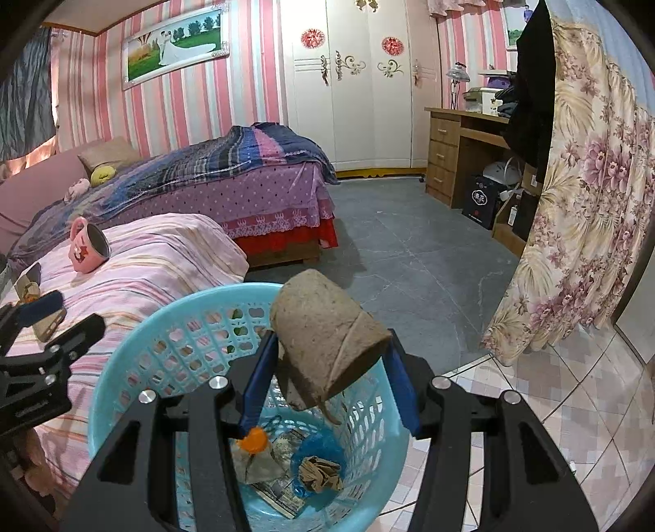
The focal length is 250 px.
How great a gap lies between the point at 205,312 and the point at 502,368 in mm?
856

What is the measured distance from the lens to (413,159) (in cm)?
233.5

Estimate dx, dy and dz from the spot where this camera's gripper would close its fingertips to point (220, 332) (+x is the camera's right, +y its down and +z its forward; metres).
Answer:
(-0.120, 0.034, 0.123)

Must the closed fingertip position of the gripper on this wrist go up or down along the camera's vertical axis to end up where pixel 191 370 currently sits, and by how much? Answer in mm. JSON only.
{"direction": "down", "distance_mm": 80}

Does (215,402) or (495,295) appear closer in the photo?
(215,402)

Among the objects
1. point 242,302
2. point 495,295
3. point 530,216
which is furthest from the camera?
point 530,216

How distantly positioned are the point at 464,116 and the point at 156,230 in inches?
70.74

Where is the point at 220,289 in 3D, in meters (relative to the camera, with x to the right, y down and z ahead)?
(-0.108, 0.021, 0.239)

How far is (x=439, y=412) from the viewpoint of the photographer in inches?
2.50

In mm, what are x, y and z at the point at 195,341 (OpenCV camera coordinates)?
(-143, 79, 239)

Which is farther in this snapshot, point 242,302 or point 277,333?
point 242,302

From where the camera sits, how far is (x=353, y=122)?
2037 millimetres

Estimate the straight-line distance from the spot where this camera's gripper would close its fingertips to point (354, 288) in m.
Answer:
0.90

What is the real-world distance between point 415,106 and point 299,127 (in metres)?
1.18

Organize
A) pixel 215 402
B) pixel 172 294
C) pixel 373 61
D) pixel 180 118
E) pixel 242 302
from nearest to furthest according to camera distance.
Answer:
1. pixel 215 402
2. pixel 242 302
3. pixel 172 294
4. pixel 373 61
5. pixel 180 118

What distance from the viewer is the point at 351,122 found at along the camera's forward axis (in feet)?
6.68

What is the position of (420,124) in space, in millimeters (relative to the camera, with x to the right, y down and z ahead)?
(929, -1452, 2125)

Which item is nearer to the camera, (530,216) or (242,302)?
(242,302)

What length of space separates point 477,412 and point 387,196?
6.574ft

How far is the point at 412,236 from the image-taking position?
53.47 inches

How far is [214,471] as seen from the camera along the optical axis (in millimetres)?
39

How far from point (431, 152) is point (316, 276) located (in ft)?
6.76

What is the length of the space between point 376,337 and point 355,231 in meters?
1.36

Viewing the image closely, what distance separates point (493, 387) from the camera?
59.1cm

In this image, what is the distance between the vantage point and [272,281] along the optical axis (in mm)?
1065

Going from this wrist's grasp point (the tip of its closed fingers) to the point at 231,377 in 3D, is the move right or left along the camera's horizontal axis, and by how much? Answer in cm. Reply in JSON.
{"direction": "left", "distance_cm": 3.4}

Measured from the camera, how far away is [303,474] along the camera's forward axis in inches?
8.87
